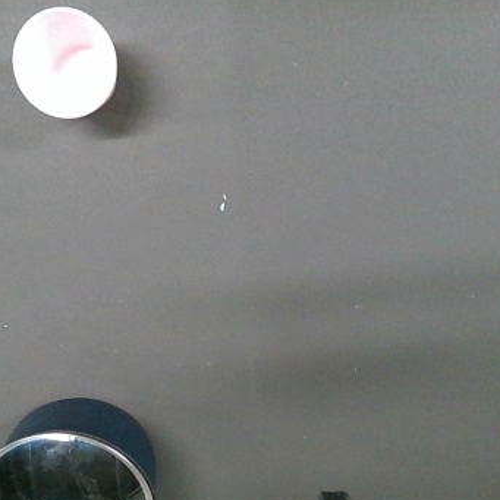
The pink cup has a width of 7.6 centimeters.
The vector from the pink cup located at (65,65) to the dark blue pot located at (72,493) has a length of 37.3 centimeters.
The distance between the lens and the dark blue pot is 51.8 centimeters.
